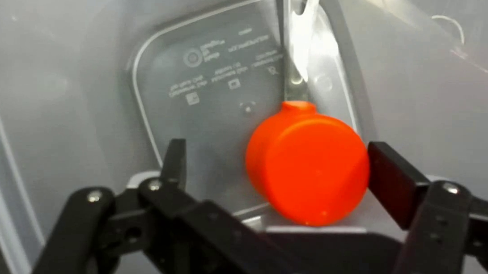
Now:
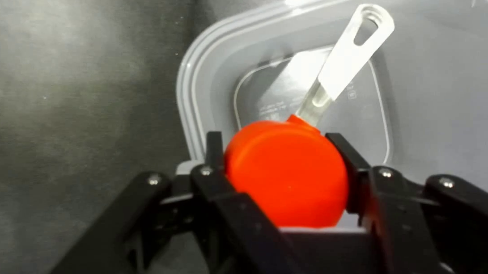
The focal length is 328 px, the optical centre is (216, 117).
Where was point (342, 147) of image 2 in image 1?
on the gripper
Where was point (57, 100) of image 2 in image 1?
out of view
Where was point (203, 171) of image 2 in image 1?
on the gripper
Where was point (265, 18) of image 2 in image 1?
out of view
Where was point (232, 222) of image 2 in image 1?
on the gripper
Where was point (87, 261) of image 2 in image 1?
on the gripper
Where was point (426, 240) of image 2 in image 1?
on the gripper
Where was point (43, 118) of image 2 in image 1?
out of view
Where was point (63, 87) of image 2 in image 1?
out of view
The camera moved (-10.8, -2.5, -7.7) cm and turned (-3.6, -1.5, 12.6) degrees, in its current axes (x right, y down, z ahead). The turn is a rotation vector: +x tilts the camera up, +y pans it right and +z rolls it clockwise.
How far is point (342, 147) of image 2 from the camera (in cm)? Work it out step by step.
Match in image 1: it moves with the camera, so can't triangulate
Depth ≈ 14.8 cm
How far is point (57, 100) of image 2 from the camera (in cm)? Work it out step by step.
Match in image 1: out of view, so can't triangulate
Depth ≈ 24.6 cm
